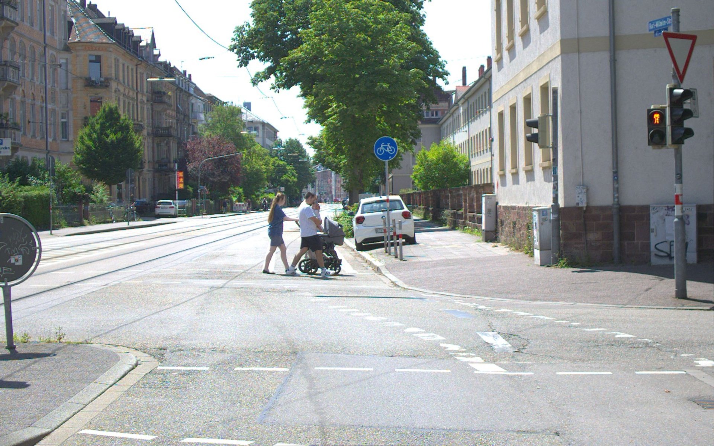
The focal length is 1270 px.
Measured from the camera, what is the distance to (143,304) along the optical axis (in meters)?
17.8

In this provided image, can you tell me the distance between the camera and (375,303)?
18133mm

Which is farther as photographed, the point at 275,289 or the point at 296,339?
the point at 275,289

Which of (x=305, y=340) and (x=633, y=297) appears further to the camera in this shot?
(x=633, y=297)

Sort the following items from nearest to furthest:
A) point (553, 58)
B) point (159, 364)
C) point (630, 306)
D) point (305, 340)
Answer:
point (159, 364)
point (305, 340)
point (630, 306)
point (553, 58)

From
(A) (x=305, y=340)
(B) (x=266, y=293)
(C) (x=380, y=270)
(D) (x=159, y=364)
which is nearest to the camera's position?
(D) (x=159, y=364)

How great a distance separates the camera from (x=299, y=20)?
60627 mm

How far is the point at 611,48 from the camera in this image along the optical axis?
22958 mm

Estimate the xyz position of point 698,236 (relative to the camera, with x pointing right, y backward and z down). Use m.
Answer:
(5.96, -22.11, 0.31)

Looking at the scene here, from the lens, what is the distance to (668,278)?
68.3 feet

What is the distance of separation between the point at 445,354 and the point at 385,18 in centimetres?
4083

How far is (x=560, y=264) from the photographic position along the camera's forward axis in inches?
932

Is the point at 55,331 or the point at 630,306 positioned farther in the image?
the point at 630,306

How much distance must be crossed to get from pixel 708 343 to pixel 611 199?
33.5 feet

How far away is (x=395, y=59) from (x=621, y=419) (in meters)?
44.5

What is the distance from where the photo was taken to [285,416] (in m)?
8.81

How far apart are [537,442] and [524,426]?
0.47m

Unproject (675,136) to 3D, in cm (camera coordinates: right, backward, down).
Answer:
(459, -1823, -117)

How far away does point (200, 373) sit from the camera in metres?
11.1

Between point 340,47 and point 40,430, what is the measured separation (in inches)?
1710

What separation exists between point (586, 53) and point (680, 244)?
383 centimetres

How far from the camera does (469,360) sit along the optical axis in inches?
476

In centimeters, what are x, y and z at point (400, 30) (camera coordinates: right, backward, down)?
(189, -5215, -764)
